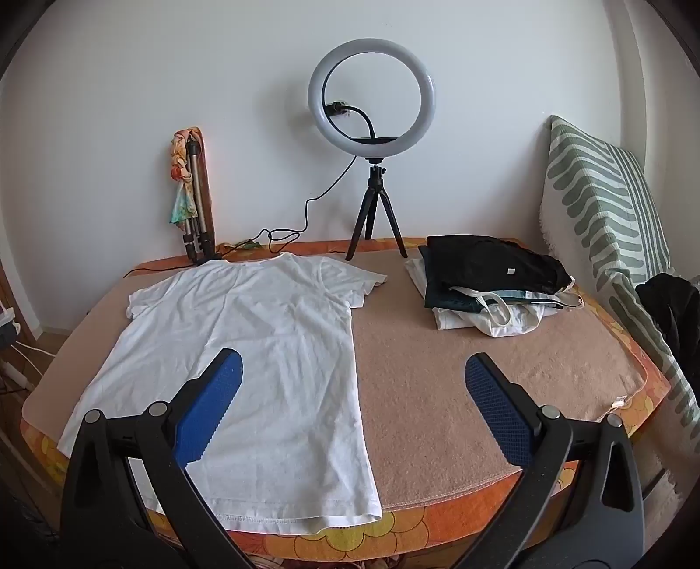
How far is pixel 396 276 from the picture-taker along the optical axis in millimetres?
512

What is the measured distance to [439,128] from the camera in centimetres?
56.4

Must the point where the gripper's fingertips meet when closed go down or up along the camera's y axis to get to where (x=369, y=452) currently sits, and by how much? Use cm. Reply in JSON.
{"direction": "down", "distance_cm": 13.5}

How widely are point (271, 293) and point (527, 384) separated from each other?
1.401 feet

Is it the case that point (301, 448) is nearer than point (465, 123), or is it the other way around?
point (301, 448)

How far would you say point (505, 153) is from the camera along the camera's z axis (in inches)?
23.58

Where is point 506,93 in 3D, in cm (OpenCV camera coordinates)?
(41.4, -49.1, 51.0)

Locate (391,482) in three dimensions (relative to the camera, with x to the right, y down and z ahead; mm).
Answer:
(35, 187, 192)

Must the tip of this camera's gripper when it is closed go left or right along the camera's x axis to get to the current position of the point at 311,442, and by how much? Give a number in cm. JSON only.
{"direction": "left", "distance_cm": 4.1}

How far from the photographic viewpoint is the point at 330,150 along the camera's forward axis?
57.5 centimetres

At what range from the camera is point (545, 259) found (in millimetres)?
382

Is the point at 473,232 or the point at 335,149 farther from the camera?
the point at 473,232

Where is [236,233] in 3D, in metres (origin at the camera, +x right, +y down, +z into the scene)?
(-0.299, -0.111, 0.650)

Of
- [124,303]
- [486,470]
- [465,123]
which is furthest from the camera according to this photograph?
[465,123]

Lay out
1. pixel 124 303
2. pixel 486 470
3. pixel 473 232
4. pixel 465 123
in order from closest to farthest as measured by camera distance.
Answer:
pixel 486 470
pixel 124 303
pixel 465 123
pixel 473 232

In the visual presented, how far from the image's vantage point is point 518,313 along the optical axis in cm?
36.5

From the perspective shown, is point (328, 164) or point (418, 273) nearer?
point (418, 273)

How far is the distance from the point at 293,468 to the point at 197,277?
456mm

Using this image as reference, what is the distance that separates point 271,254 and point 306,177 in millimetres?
200

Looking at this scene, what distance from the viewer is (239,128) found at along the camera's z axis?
51.8 centimetres

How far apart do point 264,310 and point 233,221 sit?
0.335 metres

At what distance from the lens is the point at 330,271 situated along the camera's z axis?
20.57 inches

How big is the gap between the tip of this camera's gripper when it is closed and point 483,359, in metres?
0.062

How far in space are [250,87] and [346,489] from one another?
28.27 inches

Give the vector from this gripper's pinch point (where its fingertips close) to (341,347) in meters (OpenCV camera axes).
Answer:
(-0.015, 0.056, 0.216)

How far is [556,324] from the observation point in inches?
14.30

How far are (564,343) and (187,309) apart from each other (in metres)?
0.642
